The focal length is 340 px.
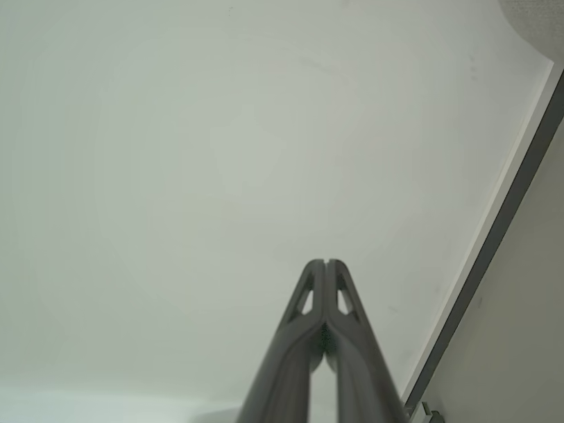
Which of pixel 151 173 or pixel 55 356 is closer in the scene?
pixel 151 173

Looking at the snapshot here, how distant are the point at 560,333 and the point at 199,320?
779 mm

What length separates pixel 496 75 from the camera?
55.8 cm

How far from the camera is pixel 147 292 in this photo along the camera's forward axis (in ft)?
2.70

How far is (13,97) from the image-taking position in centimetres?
63.2

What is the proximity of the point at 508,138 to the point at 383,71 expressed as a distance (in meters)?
0.28

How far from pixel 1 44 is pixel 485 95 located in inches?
31.16

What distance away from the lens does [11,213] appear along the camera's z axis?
0.74 metres

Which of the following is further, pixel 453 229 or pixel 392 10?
pixel 453 229

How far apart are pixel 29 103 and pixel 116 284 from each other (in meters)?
0.39

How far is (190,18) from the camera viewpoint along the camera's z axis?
1.837 ft

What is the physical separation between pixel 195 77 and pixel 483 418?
0.91 m

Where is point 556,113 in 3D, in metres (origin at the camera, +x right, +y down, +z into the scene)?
(0.498, -0.184, 0.569)

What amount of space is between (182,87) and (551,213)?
69.9 cm

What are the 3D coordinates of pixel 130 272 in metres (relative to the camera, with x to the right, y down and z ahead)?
(-0.333, 0.137, 0.794)

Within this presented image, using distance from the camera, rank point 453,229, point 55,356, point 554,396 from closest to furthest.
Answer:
point 554,396 → point 453,229 → point 55,356

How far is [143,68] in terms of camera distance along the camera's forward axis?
59.8 centimetres

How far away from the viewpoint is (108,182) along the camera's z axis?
0.70 m

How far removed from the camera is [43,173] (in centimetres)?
69.5

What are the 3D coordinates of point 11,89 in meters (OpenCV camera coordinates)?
(-0.441, -0.199, 0.625)

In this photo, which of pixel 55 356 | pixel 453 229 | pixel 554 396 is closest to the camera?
pixel 554 396

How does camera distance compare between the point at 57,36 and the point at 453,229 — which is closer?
the point at 57,36

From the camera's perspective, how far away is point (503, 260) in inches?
27.17
